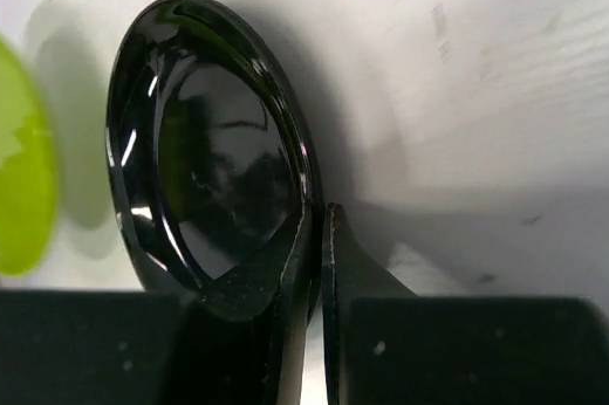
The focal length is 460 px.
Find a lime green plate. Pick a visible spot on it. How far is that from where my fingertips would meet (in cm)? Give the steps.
Where the fingertips would meet: pixel (320, 213), depth ≈ 14.9 cm
Lime green plate: pixel (9, 160), depth ≈ 28.8 cm
Ahead = object depth - fingertip depth = 28.8 - 14.9 = 13.9 cm
Right of the fingertips ≈ -20.3 cm
Down from the fingertips ≈ -1.8 cm
Straight-line distance = √(ahead² + right² + down²) = √(13.9² + (-20.3)² + (-1.8)²) = 24.7 cm
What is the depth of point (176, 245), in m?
0.21
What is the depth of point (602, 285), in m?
0.11
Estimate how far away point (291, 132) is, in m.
0.14
